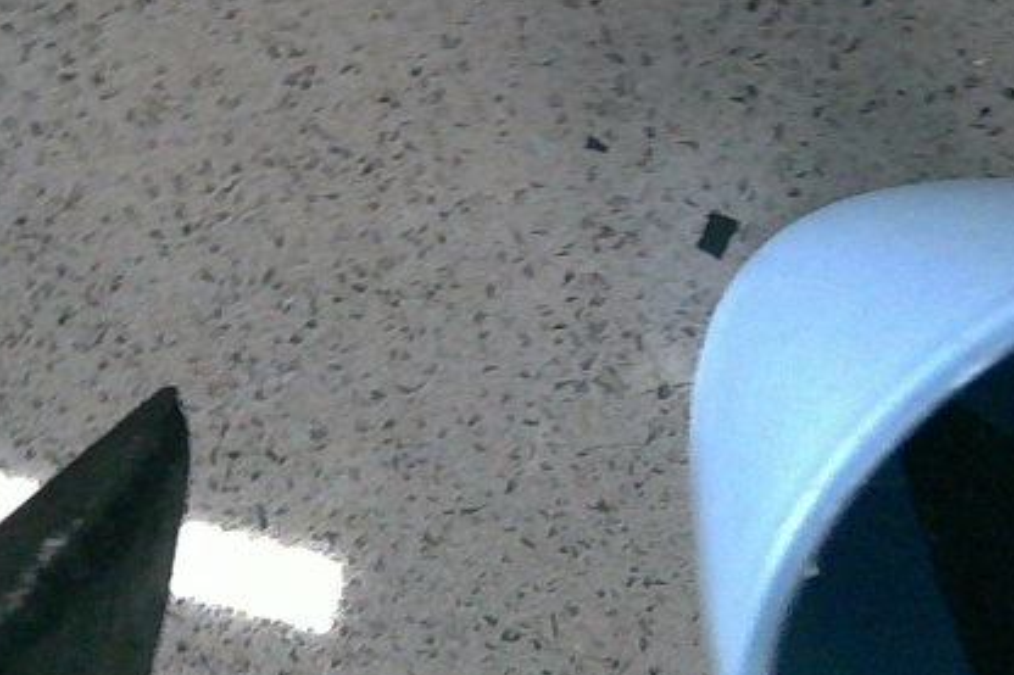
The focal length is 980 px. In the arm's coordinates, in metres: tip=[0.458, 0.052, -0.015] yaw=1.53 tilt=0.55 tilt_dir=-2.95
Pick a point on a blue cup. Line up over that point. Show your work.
Blue cup: pixel (812, 378)
Where the gripper would land: (546, 346)
Error right in the image ≈ 0.024 m
Error up in the image ≈ 0.008 m (as if seen from straight overhead; perspective puts the point's pixel below the landing spot)
Image right, in the arm's axes = (cos(yaw), sin(yaw)) = (cos(1.53), sin(1.53)) = (0.041, 0.999)
Image up, in the arm's axes = (-sin(yaw), cos(yaw)) = (-0.999, 0.041)
Move = error right × image right + error up × image up = 0.024 × (0.041, 0.999) + 0.008 × (-0.999, 0.041) = (-0.007, 0.024) m
Target = tip + move = (0.458, 0.052) + (-0.007, 0.024) = (0.451, 0.076) m
Distance to move = √((-0.007)² + 0.024²) = 0.025 m
Lined up before the move (within 0.02 m)? 0.025 ≥ 0.02, so no
